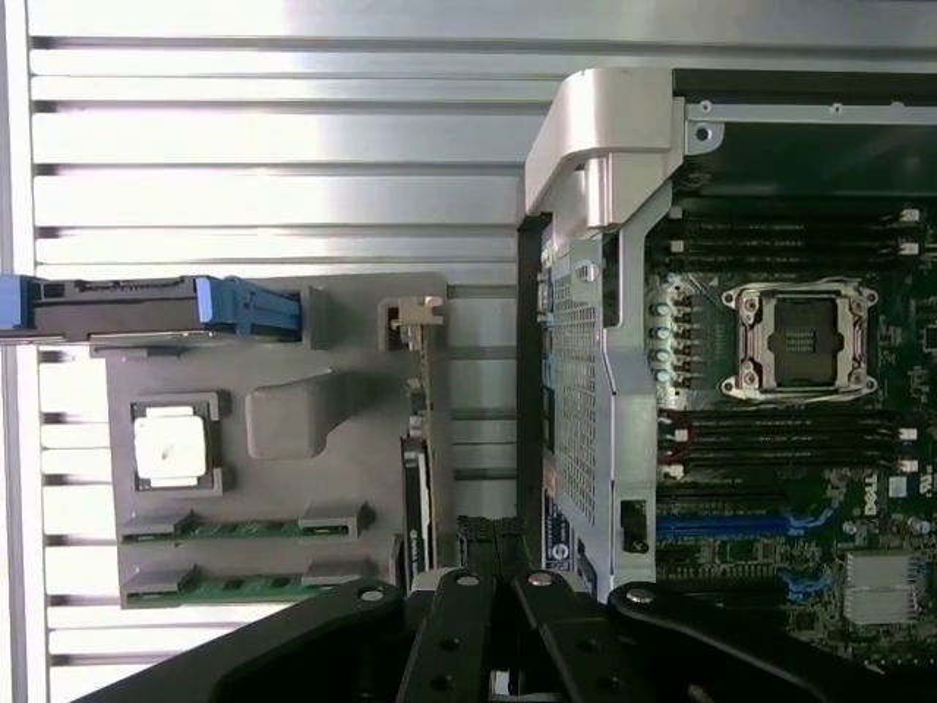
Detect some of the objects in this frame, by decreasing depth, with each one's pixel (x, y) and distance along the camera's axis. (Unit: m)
green motherboard: [792, 346], 0.362 m
open computer chassis: [728, 300], 0.362 m
green RAM module: [189, 529], 0.357 m
green RAM module: [199, 589], 0.355 m

